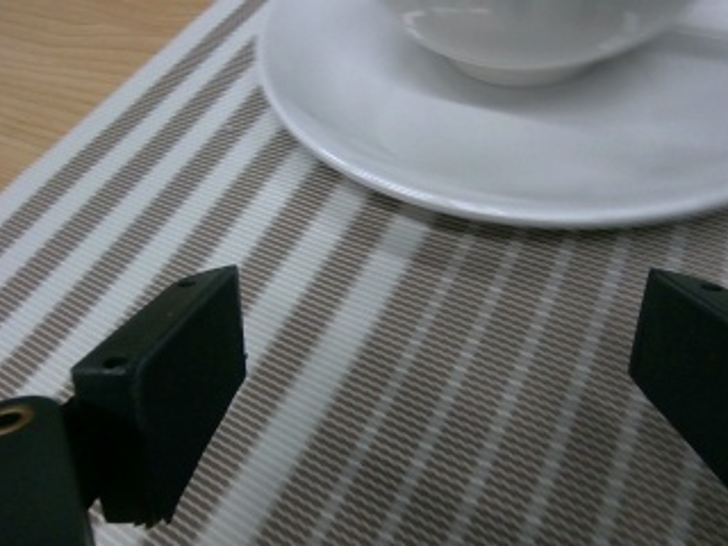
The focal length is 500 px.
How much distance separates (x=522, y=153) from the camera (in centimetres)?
14.5

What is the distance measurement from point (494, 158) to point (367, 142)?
0.128 ft

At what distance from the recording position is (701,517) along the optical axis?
3.58 inches

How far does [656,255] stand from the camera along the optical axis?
0.401 ft

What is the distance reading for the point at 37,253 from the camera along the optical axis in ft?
0.528

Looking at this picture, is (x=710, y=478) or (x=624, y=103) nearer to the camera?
(x=710, y=478)

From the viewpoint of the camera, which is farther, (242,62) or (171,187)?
(242,62)

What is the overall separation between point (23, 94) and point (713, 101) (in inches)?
10.27

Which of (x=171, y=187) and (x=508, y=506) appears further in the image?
(x=171, y=187)

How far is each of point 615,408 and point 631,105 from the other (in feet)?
0.317

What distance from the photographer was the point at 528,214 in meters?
0.116

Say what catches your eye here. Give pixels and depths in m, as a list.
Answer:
- white plate [542,146]: 0.145 m

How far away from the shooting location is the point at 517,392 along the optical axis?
11.0 centimetres

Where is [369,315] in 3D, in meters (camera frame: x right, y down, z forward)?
(0.002, 0.011, 0.128)

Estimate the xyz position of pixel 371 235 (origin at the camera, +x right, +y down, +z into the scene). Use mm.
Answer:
(2, -11, 142)

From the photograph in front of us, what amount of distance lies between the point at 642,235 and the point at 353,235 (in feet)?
0.256

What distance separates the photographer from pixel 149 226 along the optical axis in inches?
6.26

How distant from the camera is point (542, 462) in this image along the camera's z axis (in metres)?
0.101
